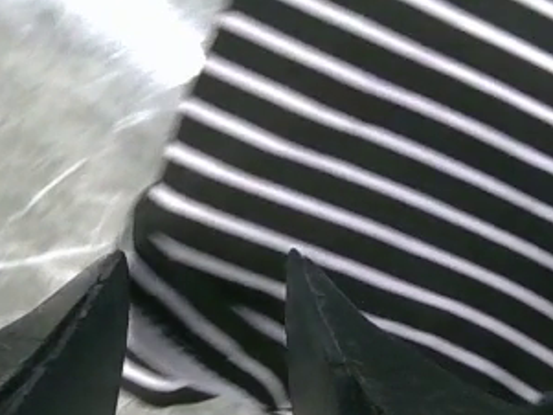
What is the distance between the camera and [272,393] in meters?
0.195

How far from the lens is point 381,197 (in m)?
0.176

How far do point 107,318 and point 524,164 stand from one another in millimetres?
102

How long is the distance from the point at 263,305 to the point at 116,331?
0.062m

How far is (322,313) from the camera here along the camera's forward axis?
0.108m

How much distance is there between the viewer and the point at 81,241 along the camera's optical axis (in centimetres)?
19.2

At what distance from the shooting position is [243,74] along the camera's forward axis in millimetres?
173

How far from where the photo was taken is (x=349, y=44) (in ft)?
0.548

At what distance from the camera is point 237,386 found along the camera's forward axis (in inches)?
7.69

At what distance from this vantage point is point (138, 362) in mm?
197

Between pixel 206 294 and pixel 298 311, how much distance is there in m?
0.074

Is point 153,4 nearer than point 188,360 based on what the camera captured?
Yes

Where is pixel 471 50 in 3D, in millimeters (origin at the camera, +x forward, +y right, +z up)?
(163, 43, 35)

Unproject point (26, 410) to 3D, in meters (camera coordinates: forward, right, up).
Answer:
(0.076, -0.027, -0.022)

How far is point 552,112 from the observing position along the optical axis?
0.541ft

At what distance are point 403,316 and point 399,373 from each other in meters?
0.100

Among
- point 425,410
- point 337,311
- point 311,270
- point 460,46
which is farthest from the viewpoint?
point 460,46

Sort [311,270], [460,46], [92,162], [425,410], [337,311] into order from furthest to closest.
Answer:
[92,162], [460,46], [311,270], [337,311], [425,410]

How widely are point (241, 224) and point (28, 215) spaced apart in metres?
0.059

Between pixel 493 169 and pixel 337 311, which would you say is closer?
pixel 337 311

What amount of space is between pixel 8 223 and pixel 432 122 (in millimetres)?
115

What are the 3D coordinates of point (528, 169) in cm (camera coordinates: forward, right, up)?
(16.9, 5.8, 0.9)

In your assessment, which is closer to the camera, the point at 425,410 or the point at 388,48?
the point at 425,410
